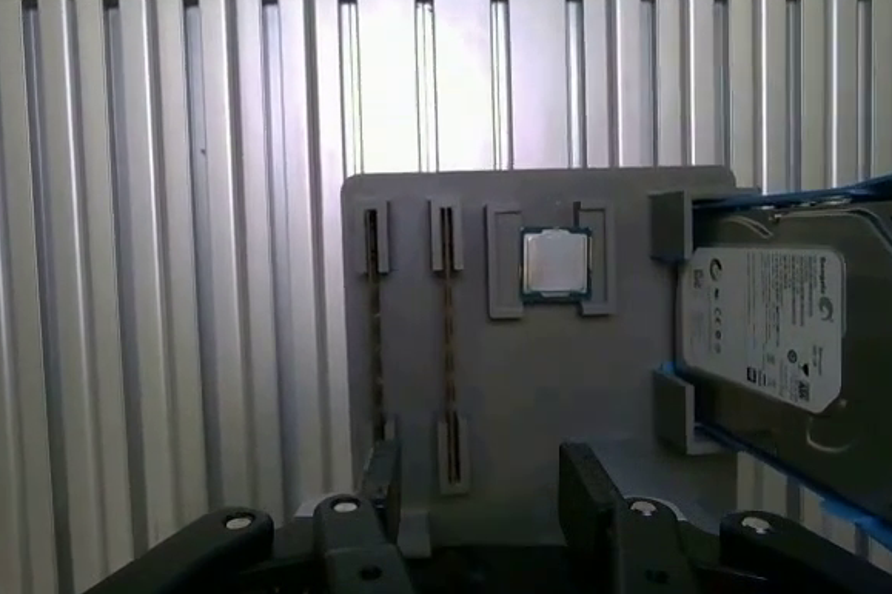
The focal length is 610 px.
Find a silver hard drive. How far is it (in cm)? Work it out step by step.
Pixel: (784, 333)
Edges: (800, 475), (803, 207)
Size in the image = sqrt((803 - 800)^2 + (475 - 207)^2) = 268 px
Physical size ≈ 9.9 cm
Depth = focal length * physical size / size in the image = 610 * 9.9 / 268 = 22.5 cm
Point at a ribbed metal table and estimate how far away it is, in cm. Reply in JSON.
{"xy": [144, 279], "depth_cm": 31.1}
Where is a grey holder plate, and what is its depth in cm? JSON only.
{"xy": [536, 402], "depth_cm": 31.6}
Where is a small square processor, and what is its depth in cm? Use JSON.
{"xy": [556, 266], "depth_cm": 30.1}
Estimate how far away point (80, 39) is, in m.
0.30
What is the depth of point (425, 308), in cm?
31.1
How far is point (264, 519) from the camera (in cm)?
10.4
